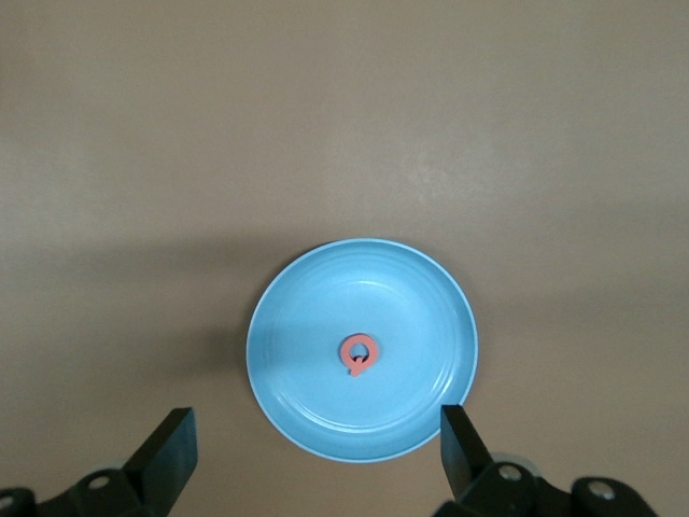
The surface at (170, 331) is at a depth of 14.5 inches.
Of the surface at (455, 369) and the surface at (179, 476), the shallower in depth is the surface at (179, 476).
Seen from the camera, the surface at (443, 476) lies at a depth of 15.6 inches.
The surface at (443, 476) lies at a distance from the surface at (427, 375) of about 4.3 inches.
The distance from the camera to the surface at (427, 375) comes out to 14.7 inches.
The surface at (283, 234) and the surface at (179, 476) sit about 9.8 inches from each other.
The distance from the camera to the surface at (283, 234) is 14.3 inches.
